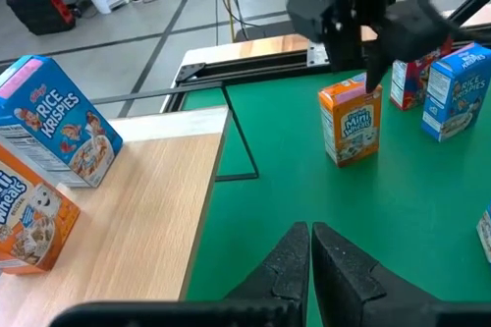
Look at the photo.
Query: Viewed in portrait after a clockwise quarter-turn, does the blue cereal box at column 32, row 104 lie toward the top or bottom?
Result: top
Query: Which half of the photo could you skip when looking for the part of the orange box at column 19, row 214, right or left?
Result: right
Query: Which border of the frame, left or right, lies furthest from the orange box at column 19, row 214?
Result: right
